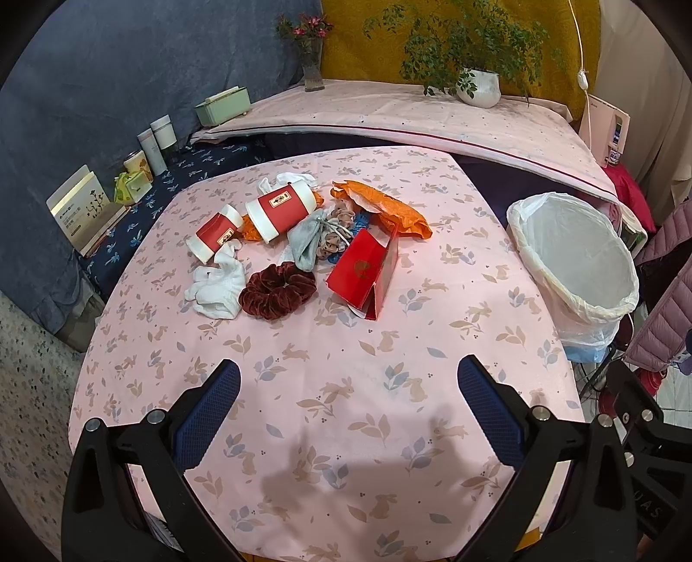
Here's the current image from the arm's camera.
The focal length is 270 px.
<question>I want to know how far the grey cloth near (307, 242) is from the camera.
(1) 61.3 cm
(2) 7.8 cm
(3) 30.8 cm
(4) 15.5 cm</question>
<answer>(3)</answer>
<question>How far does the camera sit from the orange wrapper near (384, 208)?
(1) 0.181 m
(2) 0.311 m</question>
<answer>(2)</answer>
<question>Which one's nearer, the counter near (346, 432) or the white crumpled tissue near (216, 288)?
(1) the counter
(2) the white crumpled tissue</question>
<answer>(1)</answer>
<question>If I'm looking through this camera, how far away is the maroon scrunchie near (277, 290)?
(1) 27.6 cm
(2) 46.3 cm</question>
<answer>(1)</answer>
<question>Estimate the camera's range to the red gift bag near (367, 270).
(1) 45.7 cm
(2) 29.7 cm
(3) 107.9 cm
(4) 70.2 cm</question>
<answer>(2)</answer>
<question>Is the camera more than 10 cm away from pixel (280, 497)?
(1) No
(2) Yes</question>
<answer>(2)</answer>
